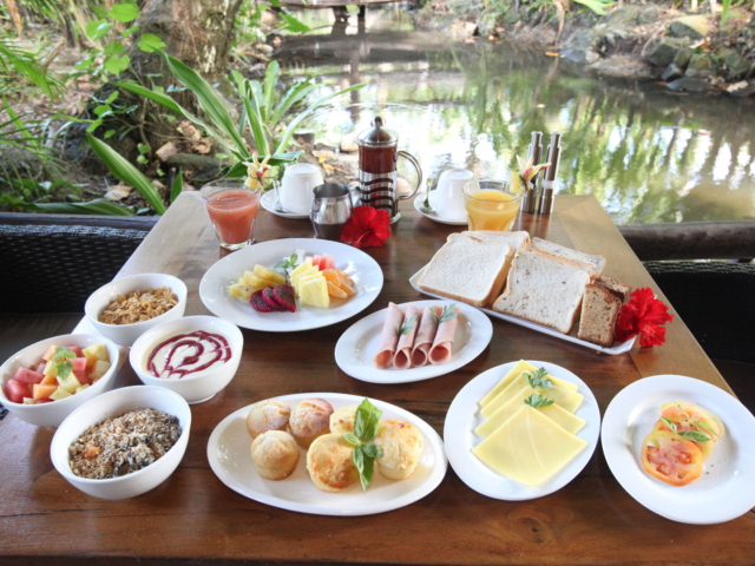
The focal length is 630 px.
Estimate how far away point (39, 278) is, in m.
1.147
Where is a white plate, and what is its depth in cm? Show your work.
Pixel: (300, 482)
Endpoints: (208, 456), (444, 475)
Span in the image = sqrt((444 - 208)^2 + (475 - 456)^2) = 237 px
True span ≈ 23.0 cm
Depth = focal length * true span / span in the image = 630 * 23.0 / 237 = 61.1 cm
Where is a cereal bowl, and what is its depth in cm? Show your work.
Pixel: (115, 410)
Endpoints: (56, 468), (190, 410)
Span in the image = sqrt((190 - 56)^2 + (468 - 410)^2) = 146 px
True span ≈ 14.4 cm
Depth = focal length * true span / span in the image = 630 * 14.4 / 146 = 62.1 cm
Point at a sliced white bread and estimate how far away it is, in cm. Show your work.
Pixel: (468, 270)
Endpoints: (419, 281), (511, 261)
Span in the image = sqrt((511 - 419)^2 + (281 - 261)^2) = 94 px
True span ≈ 13.9 cm
Depth = focal length * true span / span in the image = 630 * 13.9 / 94 = 93.2 cm
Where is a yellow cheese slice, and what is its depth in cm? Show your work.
Pixel: (529, 448)
Endpoints: (472, 452), (586, 443)
Span in the image = sqrt((586 - 472)^2 + (452 - 443)^2) = 114 px
True span ≈ 11.3 cm
Depth = focal length * true span / span in the image = 630 * 11.3 / 114 = 62.4 cm
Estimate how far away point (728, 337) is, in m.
1.034
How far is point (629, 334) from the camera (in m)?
0.799
